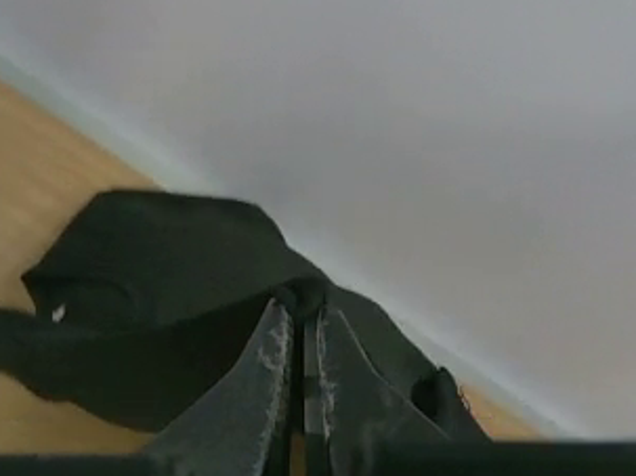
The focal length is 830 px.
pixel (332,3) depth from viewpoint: 62.7 cm
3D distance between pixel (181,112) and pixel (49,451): 31.2 cm
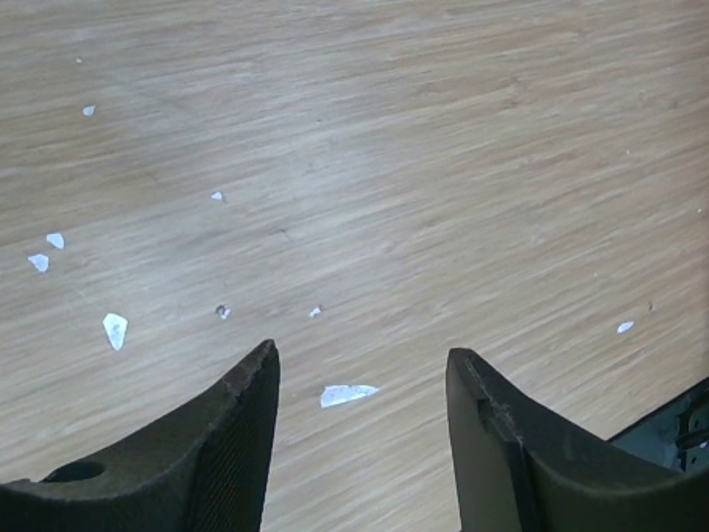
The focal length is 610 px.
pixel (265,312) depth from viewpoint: 29.5 cm
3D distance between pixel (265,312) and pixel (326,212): 5.6 cm
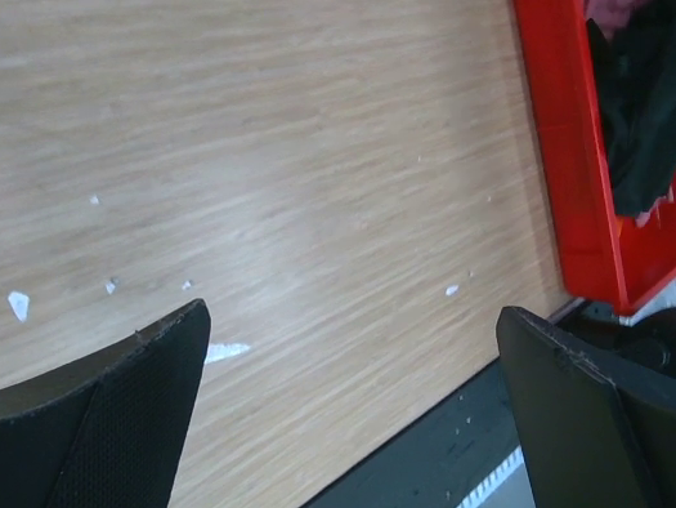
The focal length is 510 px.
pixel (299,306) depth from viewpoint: 39.0 cm
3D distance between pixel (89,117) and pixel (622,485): 32.2 cm
